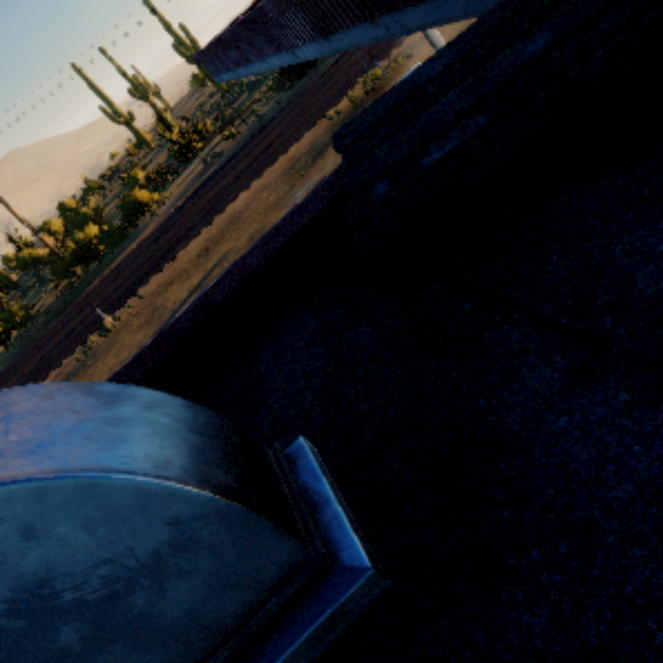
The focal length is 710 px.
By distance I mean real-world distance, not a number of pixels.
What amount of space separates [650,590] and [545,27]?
5.48ft

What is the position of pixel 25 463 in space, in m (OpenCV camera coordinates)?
(-0.47, 0.20, 1.13)

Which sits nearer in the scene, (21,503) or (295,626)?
(21,503)

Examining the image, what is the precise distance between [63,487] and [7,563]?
0.14 meters

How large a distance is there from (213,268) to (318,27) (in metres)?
14.3

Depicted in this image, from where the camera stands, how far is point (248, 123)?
36.1 meters

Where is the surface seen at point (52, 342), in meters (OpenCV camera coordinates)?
(-11.35, 0.35, 29.43)

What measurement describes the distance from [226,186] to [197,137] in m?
18.5

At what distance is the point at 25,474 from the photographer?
3.59 ft

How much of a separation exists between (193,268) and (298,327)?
2058cm

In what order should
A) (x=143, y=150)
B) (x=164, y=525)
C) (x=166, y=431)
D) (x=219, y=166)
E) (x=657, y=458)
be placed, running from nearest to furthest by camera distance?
(x=657, y=458) → (x=164, y=525) → (x=166, y=431) → (x=219, y=166) → (x=143, y=150)

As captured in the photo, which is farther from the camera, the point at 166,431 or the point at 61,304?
the point at 61,304

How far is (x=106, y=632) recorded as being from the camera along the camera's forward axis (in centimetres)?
119

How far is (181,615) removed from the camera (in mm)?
1219

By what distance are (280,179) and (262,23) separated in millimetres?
14722

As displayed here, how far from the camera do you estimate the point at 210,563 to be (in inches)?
47.5

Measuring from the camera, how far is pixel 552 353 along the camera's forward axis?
1373 mm

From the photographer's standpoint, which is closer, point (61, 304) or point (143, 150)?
point (61, 304)

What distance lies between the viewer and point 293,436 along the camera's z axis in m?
1.83

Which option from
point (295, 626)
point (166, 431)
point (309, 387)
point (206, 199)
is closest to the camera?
point (295, 626)

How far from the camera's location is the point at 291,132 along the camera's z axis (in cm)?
2670

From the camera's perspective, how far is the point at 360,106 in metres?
22.3

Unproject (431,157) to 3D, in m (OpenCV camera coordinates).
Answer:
(0.29, -0.51, 2.04)
